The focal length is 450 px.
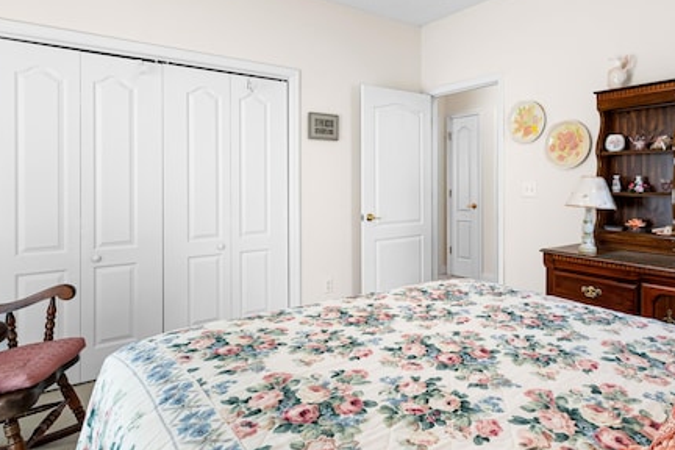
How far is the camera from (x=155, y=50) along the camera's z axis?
3.07 metres

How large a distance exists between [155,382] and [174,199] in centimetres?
218

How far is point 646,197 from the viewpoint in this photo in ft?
8.75

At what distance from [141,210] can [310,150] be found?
1332mm

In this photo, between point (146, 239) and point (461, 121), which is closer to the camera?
point (146, 239)

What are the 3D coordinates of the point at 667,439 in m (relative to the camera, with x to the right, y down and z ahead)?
(0.58, 0.37, 0.77)

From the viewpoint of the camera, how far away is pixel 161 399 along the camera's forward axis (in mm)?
1171

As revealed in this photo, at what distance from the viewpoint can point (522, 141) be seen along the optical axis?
11.1 ft

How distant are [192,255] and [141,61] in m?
1.37

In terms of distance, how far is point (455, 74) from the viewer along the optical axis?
3943mm

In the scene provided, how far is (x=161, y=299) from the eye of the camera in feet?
10.8

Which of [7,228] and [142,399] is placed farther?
[7,228]

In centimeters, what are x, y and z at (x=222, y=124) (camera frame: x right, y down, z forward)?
(-84, -76, 340)

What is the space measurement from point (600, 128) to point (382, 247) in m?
2.01

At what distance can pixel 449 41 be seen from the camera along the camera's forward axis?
3979 mm

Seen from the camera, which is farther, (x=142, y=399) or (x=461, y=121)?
(x=461, y=121)

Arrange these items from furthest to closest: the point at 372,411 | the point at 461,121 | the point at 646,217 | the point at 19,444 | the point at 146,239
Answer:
the point at 461,121 → the point at 146,239 → the point at 646,217 → the point at 19,444 → the point at 372,411

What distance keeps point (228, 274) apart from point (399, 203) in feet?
5.23

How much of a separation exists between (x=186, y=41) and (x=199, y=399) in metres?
2.76

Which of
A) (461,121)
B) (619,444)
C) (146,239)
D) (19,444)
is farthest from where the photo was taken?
(461,121)

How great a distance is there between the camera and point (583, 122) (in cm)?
296

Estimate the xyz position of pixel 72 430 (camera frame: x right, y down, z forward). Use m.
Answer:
(-1.26, 0.97, 2.38)

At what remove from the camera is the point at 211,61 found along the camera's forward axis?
327 centimetres
